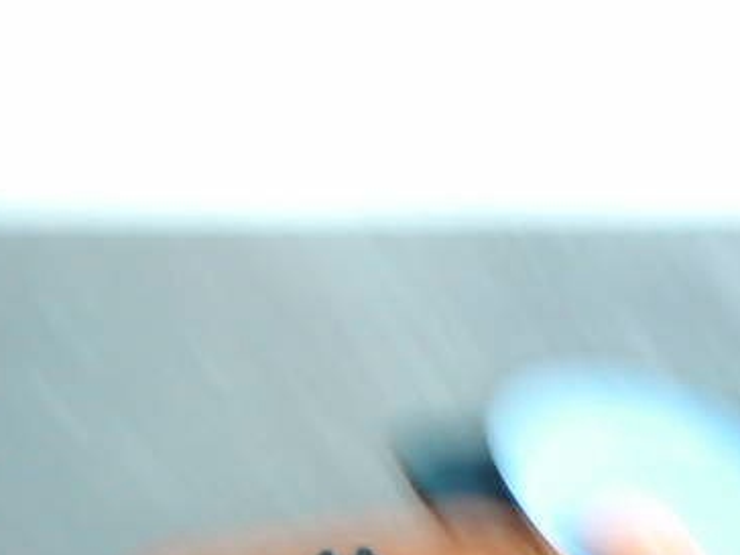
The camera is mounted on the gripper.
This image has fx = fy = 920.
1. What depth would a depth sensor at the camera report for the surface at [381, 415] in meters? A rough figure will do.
0.59 metres
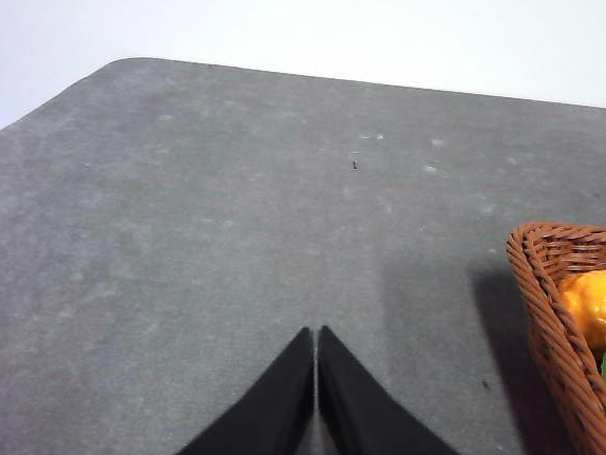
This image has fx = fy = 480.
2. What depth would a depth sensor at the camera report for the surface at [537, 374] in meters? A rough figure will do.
0.28 metres
